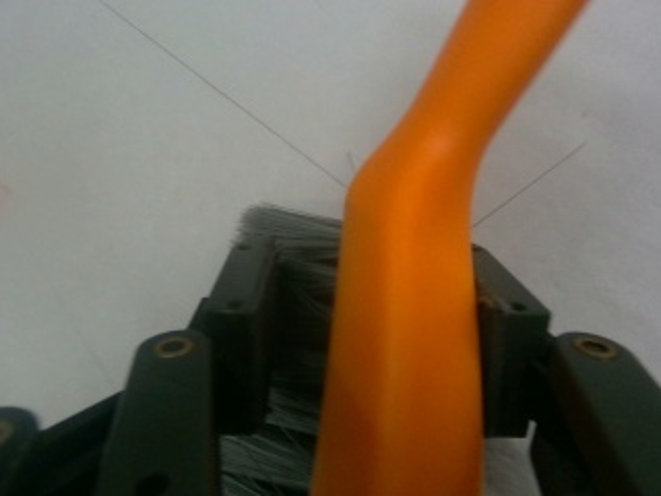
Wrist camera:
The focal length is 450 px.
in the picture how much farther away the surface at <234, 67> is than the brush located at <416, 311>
9.4 centimetres
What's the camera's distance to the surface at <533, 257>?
11.7 centimetres
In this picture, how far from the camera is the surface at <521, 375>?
7.3 centimetres
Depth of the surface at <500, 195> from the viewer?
12.6 centimetres
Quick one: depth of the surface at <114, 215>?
15.3 centimetres
